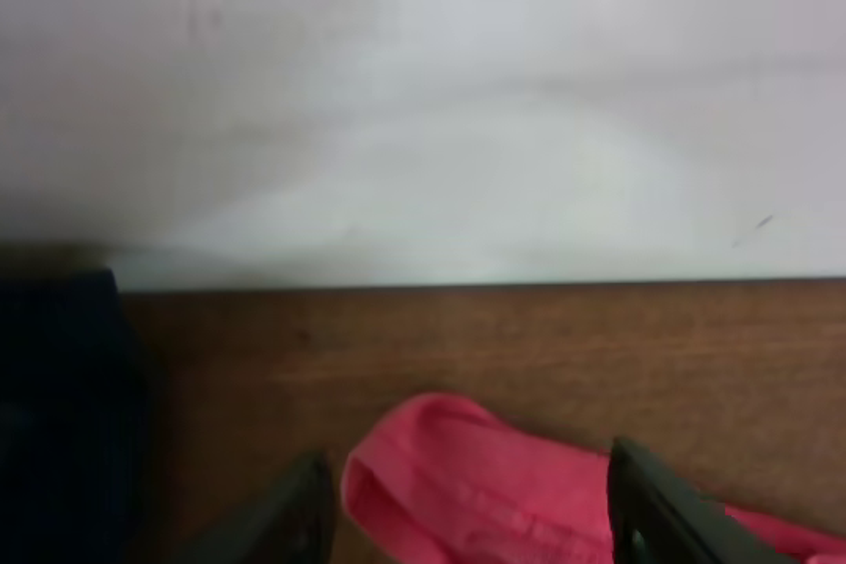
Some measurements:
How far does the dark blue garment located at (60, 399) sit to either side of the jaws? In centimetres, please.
left 9.8 centimetres

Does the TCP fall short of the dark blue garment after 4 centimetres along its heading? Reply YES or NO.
NO

